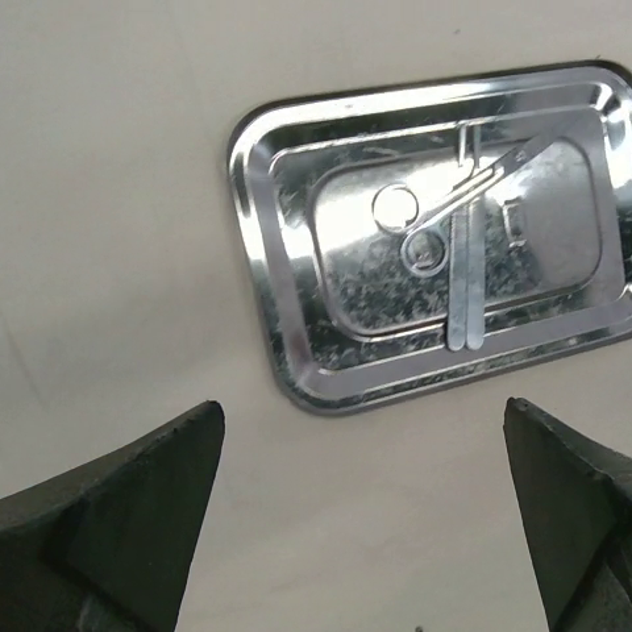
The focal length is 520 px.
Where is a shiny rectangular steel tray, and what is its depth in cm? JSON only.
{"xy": [444, 233], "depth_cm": 28.5}
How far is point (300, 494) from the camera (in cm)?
28.1
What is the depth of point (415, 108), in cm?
27.3
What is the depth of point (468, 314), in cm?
29.3
